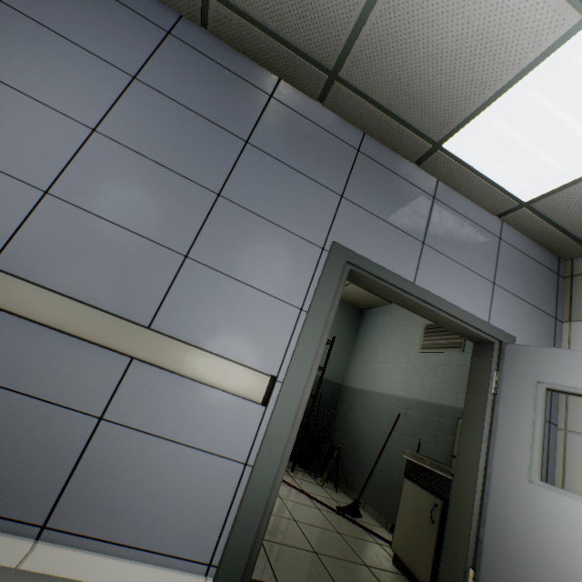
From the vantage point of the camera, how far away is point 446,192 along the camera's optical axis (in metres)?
2.69

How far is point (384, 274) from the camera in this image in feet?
7.30

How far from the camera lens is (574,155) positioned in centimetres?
208

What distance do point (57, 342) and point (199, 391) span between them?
77 cm

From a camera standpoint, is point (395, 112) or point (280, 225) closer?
point (280, 225)

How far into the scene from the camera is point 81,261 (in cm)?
162

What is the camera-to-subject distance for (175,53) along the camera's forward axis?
6.79ft

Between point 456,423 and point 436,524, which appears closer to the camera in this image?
point 436,524

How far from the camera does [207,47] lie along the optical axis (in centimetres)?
217

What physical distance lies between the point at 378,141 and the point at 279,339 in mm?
1929

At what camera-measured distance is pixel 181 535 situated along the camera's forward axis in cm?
151

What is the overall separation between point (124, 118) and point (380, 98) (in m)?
1.81

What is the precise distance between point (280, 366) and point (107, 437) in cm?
98

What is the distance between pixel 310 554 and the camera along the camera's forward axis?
7.64 feet

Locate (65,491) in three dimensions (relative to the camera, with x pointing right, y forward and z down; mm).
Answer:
(-1080, 1396, 962)

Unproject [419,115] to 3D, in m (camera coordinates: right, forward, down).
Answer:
(0.98, 2.21, -1.33)

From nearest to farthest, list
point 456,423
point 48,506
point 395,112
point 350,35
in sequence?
point 48,506, point 350,35, point 395,112, point 456,423

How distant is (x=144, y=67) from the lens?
1972 millimetres

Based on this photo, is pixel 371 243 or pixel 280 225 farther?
pixel 371 243

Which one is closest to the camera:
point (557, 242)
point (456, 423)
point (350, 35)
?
point (350, 35)

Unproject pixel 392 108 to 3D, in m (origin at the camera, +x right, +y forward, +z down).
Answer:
(0.78, 2.23, -1.40)

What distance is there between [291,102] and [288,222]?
1.04 meters

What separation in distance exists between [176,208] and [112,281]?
585 mm
